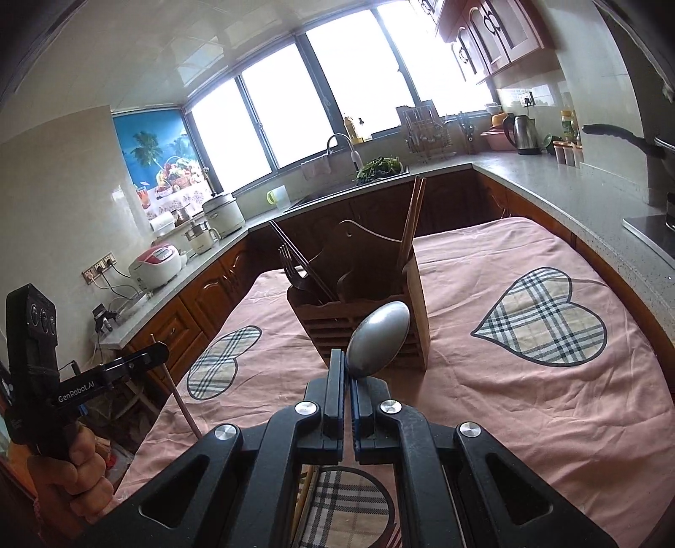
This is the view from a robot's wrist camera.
Prompt: Out of point column 385, row 402 and point column 424, row 201, which one is the farther away?
Response: point column 424, row 201

Prompt: distance from camera to the metal spoon at column 379, row 339?
Response: 9.7 centimetres

Prompt: Would you say point column 228, row 112 is behind point column 244, row 416, depth-wise, from the camera's view?
Response: yes

Prompt: Is it the case that point column 237, row 115 lies farther from the camera than point column 413, row 392?
Response: yes

Prompt: how far apart point column 244, row 416 and the metal spoon at column 379, row 339
Response: 32.7 centimetres

Prompt: Say the depth of point column 205, row 222.
Response: 156.5 centimetres

Prompt: Could you work out the distance between point column 237, row 115 and point column 228, row 112?
Response: 11.1 centimetres

